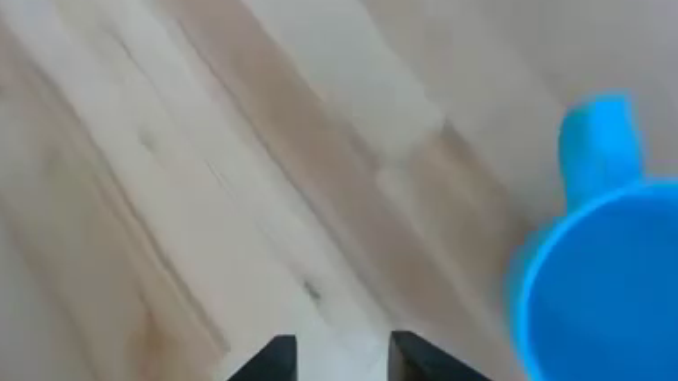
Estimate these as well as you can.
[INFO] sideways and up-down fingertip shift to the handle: Right by 9.0 cm; up by 2.4 cm.
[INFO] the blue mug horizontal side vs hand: Right.
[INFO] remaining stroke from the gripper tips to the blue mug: 12.8 cm.
